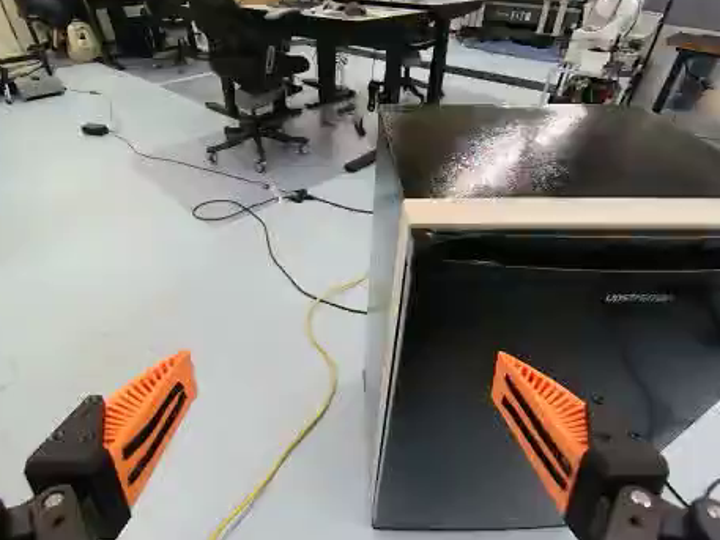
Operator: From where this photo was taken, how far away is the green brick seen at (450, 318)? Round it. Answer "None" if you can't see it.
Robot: None
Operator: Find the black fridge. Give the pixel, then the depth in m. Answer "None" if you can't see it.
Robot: (533, 156), 0.5 m
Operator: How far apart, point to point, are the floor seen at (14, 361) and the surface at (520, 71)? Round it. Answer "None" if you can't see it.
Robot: About 5.3 m.
